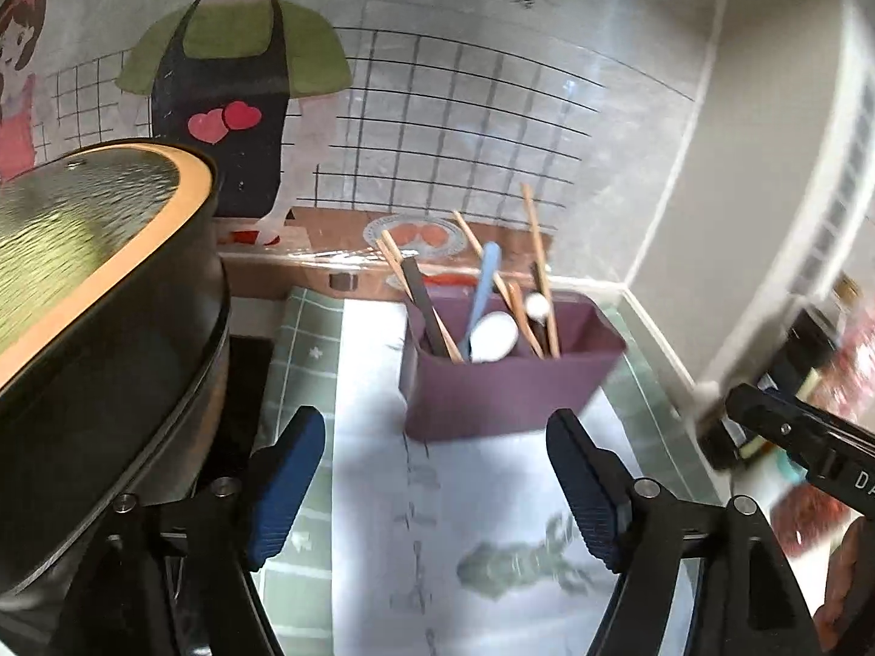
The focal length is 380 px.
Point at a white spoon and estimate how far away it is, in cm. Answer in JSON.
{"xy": [493, 337], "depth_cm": 30.9}
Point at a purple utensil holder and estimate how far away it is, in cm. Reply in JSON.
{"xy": [511, 385], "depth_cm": 28.3}
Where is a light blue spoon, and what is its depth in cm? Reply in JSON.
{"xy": [483, 295], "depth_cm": 31.5}
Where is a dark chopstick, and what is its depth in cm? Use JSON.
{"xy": [426, 306], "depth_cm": 30.1}
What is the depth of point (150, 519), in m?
0.057
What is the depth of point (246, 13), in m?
0.234
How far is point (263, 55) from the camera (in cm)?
26.7
